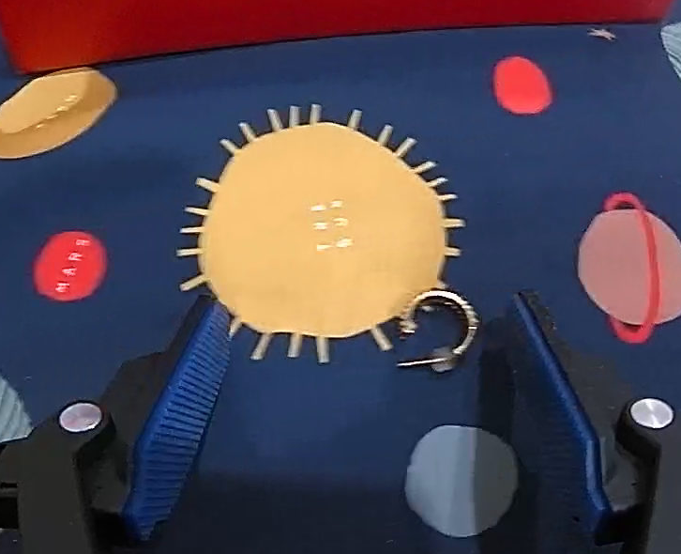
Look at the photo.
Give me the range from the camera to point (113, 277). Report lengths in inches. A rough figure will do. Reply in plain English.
Estimated at 5 inches.
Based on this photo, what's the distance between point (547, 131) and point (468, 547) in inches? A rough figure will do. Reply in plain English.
5 inches
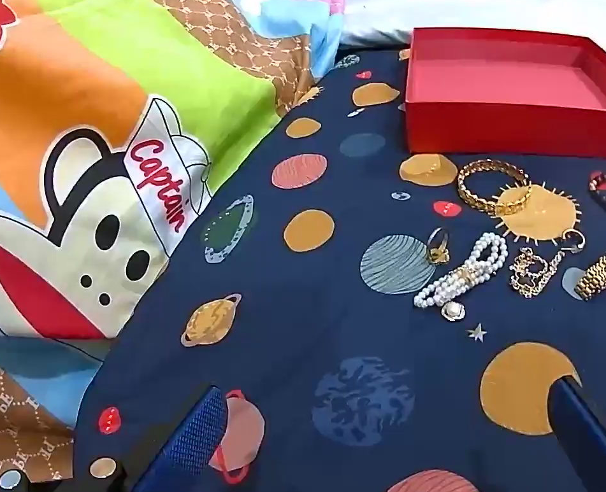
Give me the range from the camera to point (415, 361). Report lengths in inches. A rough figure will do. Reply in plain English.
Estimated at 8 inches.
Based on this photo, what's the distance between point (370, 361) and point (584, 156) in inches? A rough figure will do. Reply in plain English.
10 inches
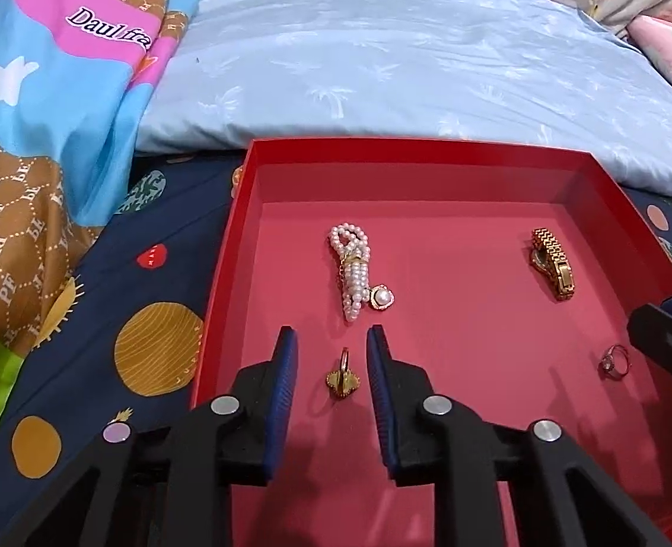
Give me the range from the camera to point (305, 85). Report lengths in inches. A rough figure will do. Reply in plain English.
Estimated at 11 inches.
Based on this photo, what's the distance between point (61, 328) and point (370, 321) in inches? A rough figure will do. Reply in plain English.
7 inches
